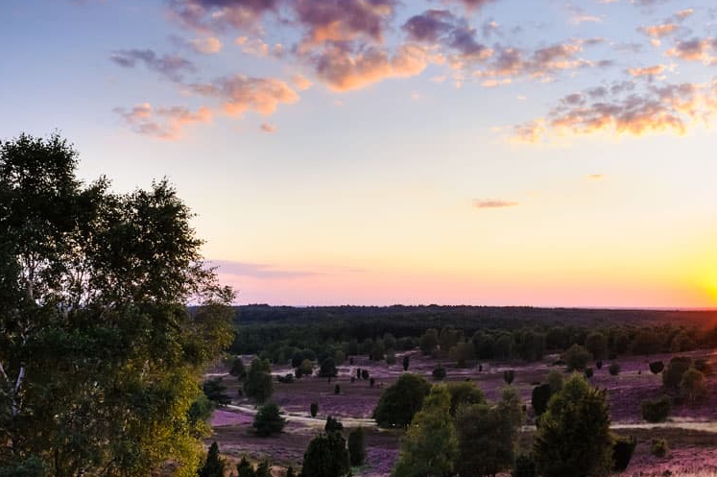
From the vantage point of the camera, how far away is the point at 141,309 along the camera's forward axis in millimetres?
18106

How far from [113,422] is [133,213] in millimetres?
6318

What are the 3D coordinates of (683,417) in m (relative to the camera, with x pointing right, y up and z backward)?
(37.04, -20.21, -65.05)

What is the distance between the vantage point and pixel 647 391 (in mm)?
76629

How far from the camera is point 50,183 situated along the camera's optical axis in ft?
60.5

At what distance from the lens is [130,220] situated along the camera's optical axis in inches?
735

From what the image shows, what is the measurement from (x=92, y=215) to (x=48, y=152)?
7.93 ft

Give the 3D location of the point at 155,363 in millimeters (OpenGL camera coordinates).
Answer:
(-6236, -3829, -18521)

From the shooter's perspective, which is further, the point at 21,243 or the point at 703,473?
the point at 703,473

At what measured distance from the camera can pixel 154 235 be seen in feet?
62.1

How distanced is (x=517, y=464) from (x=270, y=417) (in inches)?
1675

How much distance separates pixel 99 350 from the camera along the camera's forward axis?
16708 millimetres

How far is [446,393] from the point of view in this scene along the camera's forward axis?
4753 centimetres

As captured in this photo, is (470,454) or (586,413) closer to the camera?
(586,413)

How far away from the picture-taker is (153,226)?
742 inches

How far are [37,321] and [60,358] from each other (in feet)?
4.80

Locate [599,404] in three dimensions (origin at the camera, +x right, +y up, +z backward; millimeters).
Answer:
(13077, -8941, -31172)

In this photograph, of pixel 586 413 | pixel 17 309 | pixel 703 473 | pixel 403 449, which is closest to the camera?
pixel 17 309

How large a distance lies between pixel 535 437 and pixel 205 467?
2267 cm

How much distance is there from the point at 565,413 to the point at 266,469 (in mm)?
17668

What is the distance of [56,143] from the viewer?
61.0ft

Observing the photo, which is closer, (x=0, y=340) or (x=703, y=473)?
(x=0, y=340)

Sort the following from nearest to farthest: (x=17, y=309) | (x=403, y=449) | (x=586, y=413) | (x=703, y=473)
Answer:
(x=17, y=309), (x=703, y=473), (x=586, y=413), (x=403, y=449)
